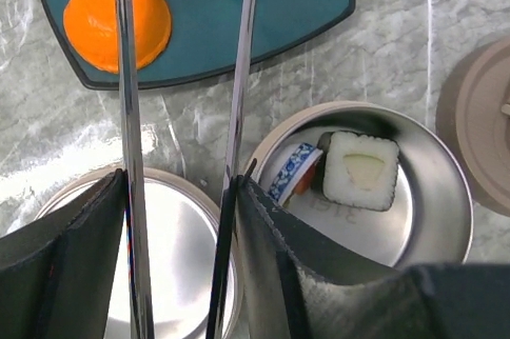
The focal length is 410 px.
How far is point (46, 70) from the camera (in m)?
0.262
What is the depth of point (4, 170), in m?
0.257
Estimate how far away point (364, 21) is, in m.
0.264
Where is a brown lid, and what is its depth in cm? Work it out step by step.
Pixel: (487, 99)
Opposite edges: (485, 46), (485, 204)
Apparent size = 204 - 46 = 158 px
Real size: about 9.4 cm
Depth = focal length * real size / apparent size = 410 * 9.4 / 158 = 24.4 cm
